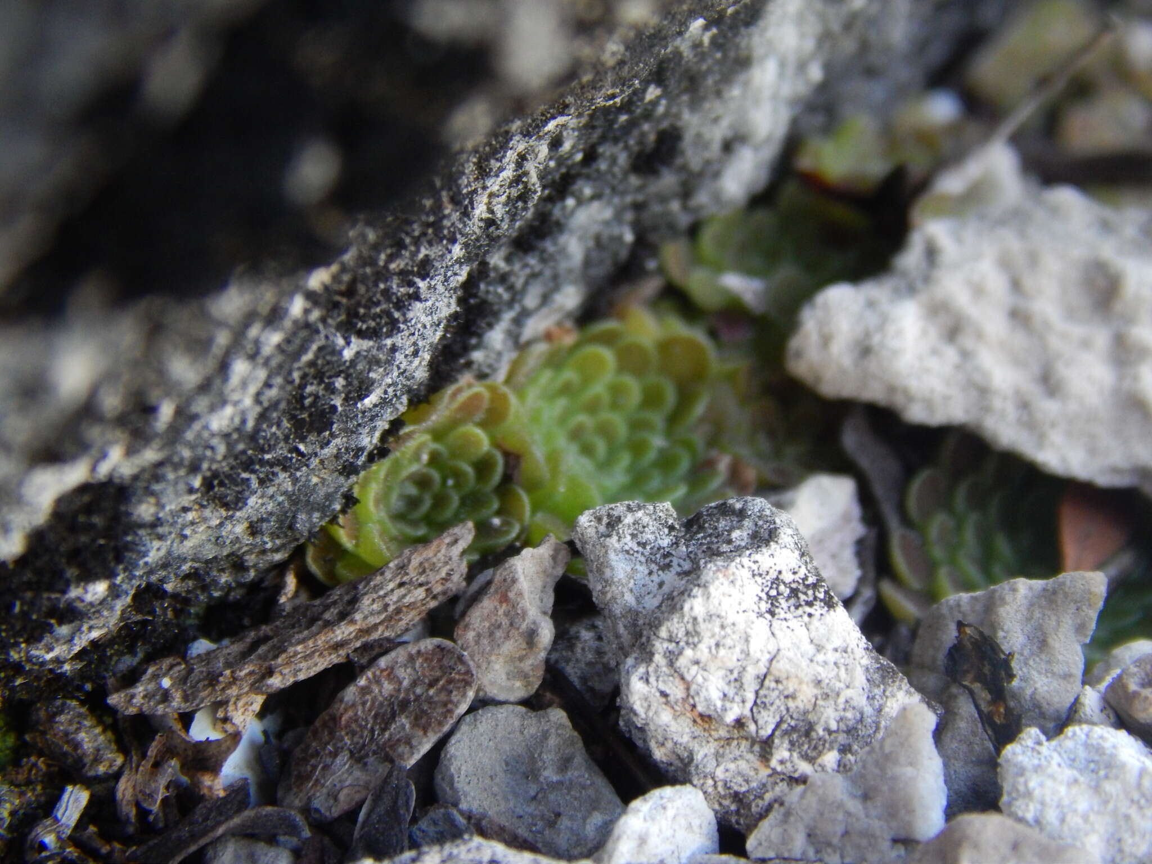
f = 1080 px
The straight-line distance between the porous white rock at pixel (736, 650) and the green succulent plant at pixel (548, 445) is 1in.
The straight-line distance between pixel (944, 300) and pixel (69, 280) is 2in.
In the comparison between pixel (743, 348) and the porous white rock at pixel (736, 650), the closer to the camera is the porous white rock at pixel (736, 650).
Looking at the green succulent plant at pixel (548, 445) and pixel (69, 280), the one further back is the green succulent plant at pixel (548, 445).
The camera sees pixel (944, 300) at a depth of 3in.
